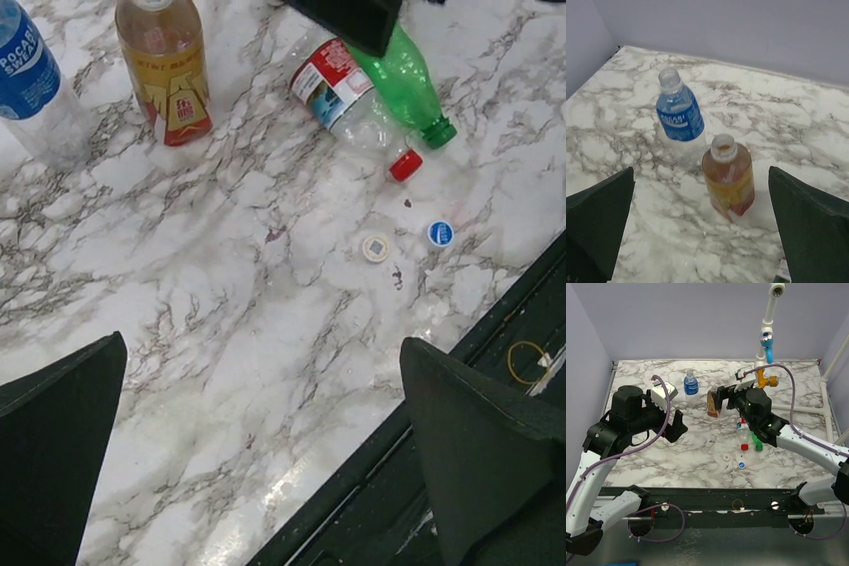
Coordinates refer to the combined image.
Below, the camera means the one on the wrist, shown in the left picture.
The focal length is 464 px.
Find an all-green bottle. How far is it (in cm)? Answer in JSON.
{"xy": [407, 71], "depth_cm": 46.9}
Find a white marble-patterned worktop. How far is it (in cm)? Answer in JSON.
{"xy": [197, 295], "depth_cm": 45.0}
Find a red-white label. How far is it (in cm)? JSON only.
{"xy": [336, 88], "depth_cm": 44.8}
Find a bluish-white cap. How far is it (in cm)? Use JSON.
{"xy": [440, 232], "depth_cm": 47.5}
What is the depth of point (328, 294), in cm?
46.5
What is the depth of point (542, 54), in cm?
54.7
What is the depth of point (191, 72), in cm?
36.8
